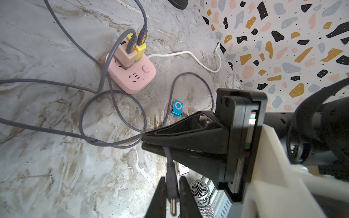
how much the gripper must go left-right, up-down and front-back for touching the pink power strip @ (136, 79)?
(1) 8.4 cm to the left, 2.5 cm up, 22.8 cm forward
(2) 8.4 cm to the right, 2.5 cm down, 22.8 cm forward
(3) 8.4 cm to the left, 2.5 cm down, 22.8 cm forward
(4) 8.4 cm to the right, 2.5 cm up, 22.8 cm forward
(1)
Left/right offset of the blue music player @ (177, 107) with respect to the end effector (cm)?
1.4 cm to the right
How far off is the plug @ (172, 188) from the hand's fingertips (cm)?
1.3 cm
